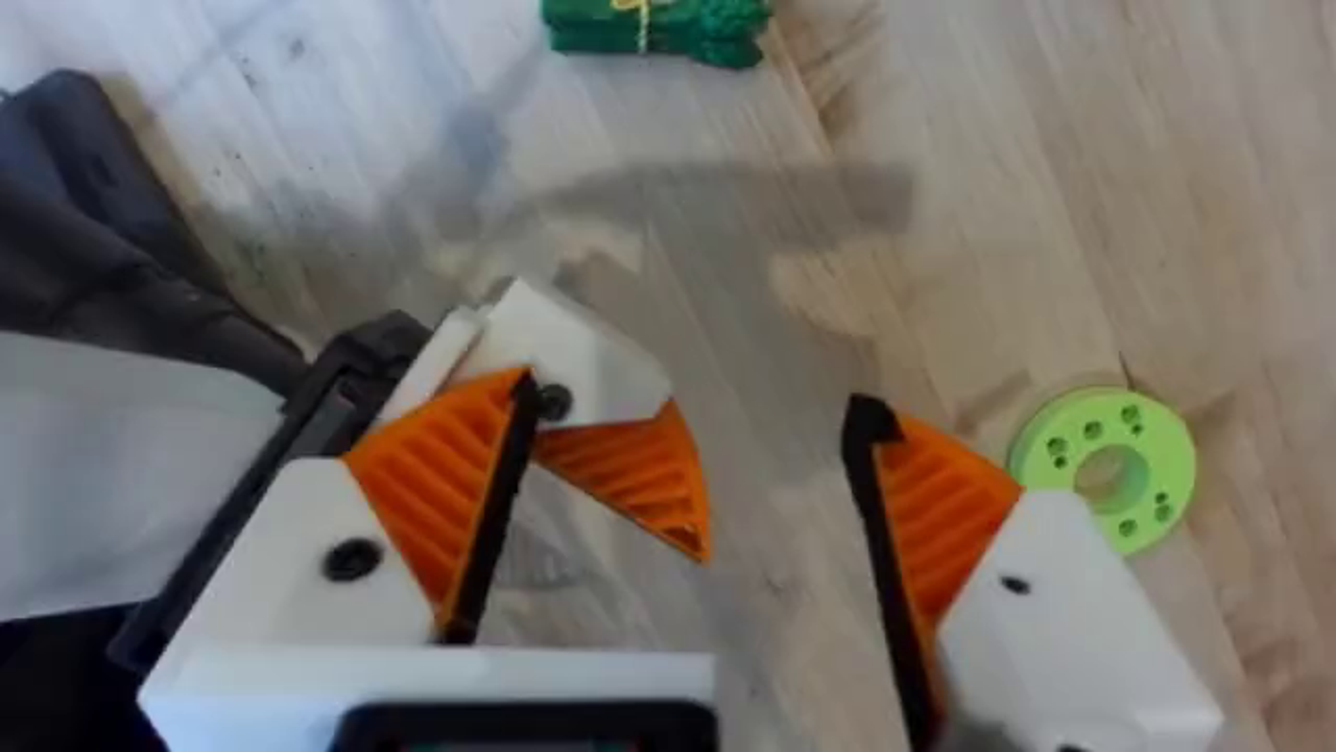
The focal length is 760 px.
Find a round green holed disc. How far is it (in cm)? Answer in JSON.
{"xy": [1101, 445], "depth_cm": 37.5}
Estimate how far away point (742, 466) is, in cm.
39.4
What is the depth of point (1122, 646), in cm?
9.7
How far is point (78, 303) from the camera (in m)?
0.18
